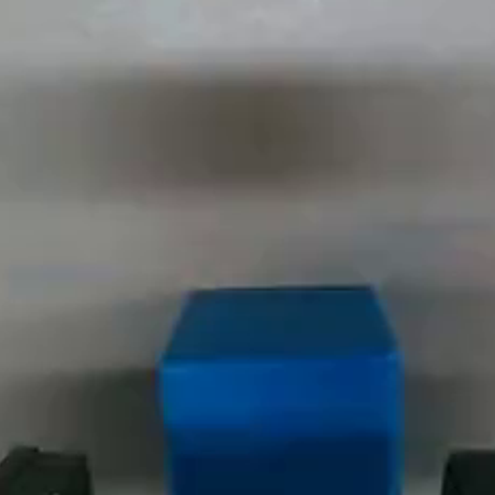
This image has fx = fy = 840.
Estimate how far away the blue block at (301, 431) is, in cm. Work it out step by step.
Real size: about 4.7 cm
Edges: (164, 437), (400, 428)
Size in the image = sqrt((400 - 164)^2 + (437 - 428)^2) = 236 px
Distance = focal length * real size / size in the image = 840 * 4.7 / 236 = 16.7 cm
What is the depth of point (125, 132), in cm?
20.0
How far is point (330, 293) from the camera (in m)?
0.204
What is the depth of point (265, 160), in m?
0.203
